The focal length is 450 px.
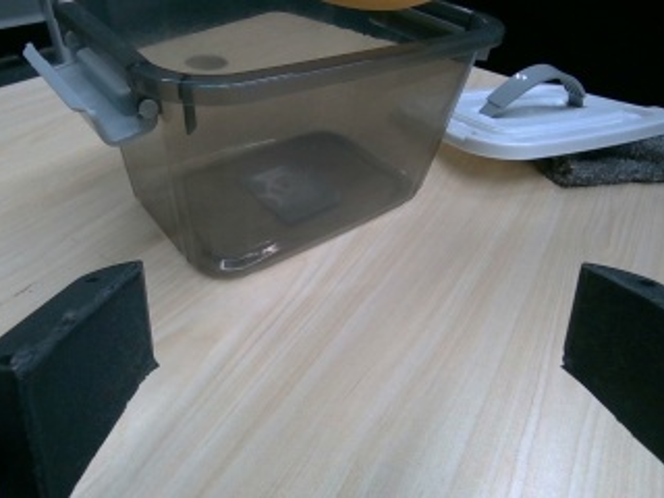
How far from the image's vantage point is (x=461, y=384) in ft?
0.764

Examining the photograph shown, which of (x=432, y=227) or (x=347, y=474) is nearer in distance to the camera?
(x=347, y=474)

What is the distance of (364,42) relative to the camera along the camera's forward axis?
0.366 meters

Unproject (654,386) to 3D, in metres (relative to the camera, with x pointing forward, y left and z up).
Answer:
(0.069, -0.048, -0.021)

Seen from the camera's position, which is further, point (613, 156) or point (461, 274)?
point (613, 156)

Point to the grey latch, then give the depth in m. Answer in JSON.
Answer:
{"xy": [92, 81], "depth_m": 0.210}

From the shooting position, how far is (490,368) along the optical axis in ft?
0.798

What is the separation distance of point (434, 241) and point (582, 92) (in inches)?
9.69

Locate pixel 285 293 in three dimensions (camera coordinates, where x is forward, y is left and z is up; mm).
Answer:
(265, 28, -26)

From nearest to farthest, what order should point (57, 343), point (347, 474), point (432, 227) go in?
point (57, 343) → point (347, 474) → point (432, 227)

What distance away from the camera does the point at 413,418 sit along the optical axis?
21.6 centimetres

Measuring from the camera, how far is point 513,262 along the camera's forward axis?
312 millimetres

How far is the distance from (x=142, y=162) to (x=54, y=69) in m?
0.063

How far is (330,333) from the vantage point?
9.75 inches

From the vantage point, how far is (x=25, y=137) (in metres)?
0.359

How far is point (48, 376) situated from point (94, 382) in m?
0.011

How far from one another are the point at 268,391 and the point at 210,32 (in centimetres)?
24.6

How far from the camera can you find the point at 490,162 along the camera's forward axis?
41.4cm
